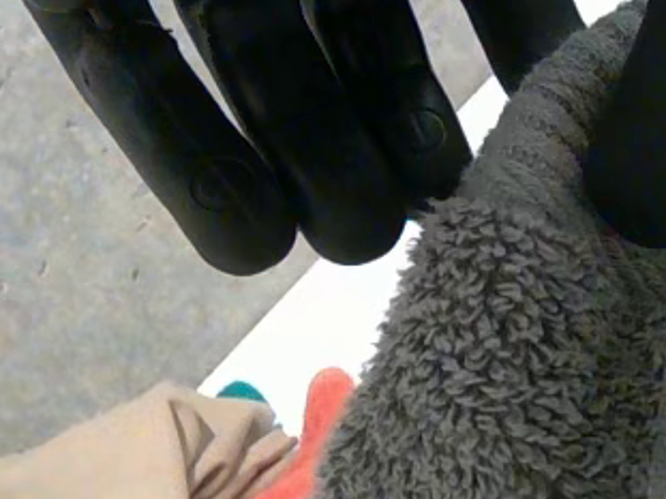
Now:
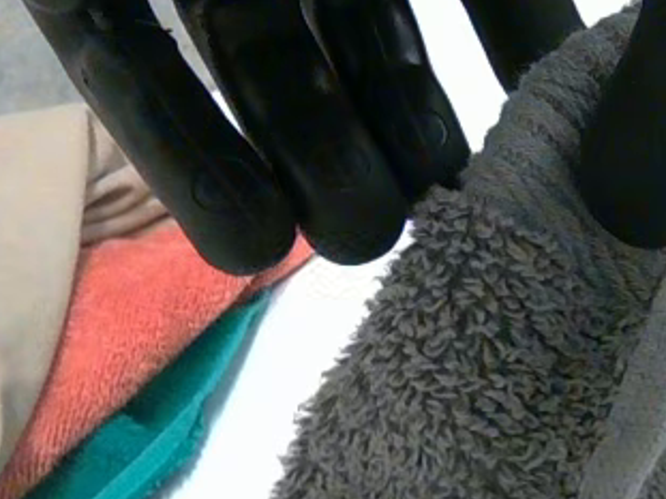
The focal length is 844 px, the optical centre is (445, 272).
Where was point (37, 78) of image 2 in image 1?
[106, 351]
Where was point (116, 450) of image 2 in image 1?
out of view
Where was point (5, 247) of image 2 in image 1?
out of view
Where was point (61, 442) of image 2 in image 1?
out of view
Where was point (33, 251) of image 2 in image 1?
out of view
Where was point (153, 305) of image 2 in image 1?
out of view
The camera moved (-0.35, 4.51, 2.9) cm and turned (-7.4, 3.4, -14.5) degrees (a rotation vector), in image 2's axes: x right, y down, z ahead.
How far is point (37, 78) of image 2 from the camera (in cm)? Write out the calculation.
In image 1: (106, 351)
Lens distortion: small
Corrected for the turn = (106, 351) rotated by (7.4, -3.4, 14.5) degrees = (50, 147)
Parallax in y = 147 − 78 = 69 px
Pixels from centre = 147 − 272 = -125 px
Depth = (focal length × move down − pixels from centre × move ahead) ÷ parallax = (844 × 4.51 − (-125) × 2.9) ÷ 69 = (3806.44 − (-362.5)) ÷ 69 = 4168.94 ÷ 69 = 60.4 cm
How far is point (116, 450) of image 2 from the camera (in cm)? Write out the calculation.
In image 1: out of view, so can't triangulate
Depth ≈ 28.8 cm
